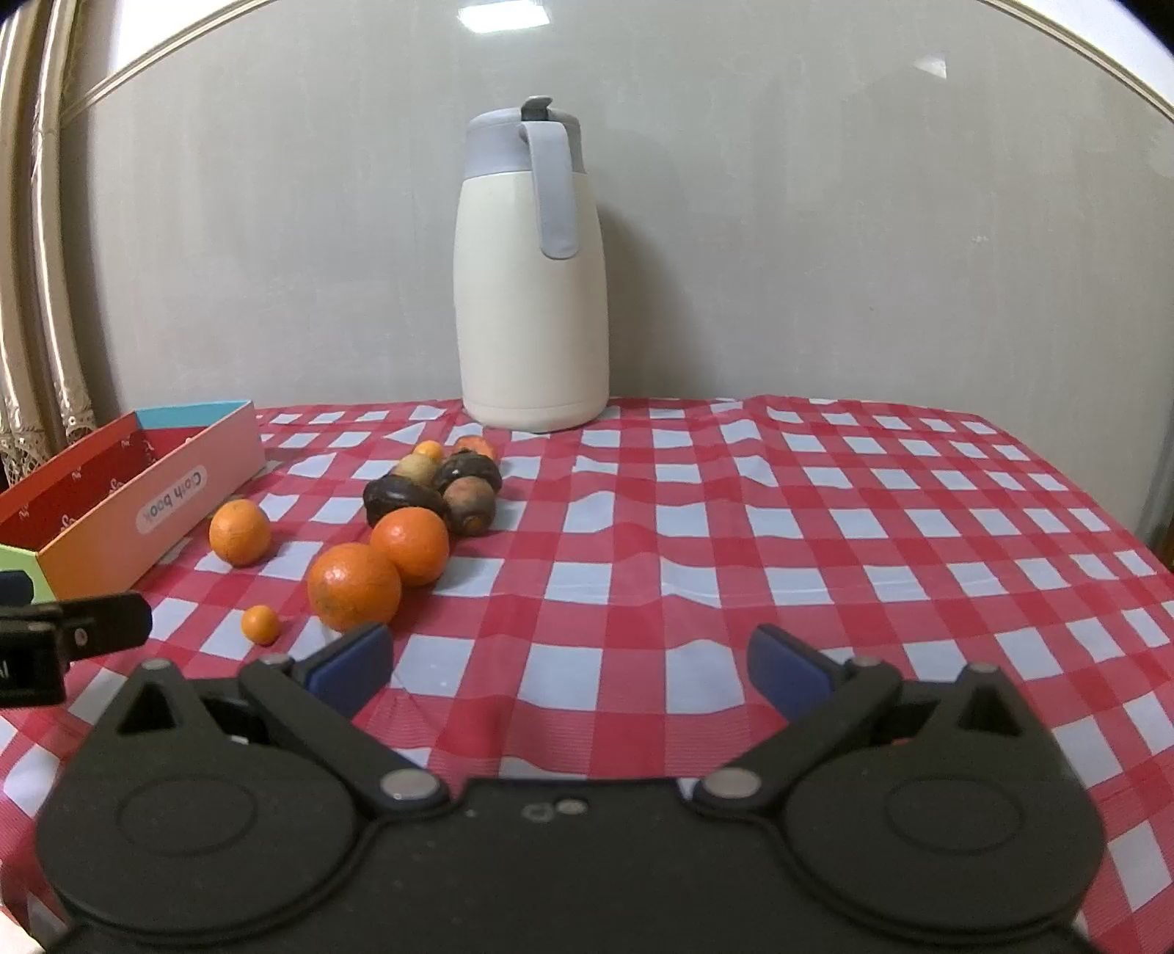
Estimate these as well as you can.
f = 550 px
Hooking the box near (136, 518) and towing it leftward across the picture would take it which way, toward the centre or away from the centre?
away from the centre
Which half of the frame is the better place to drop a tool that must not touch the part of the box near (136, 518), right or left?
right
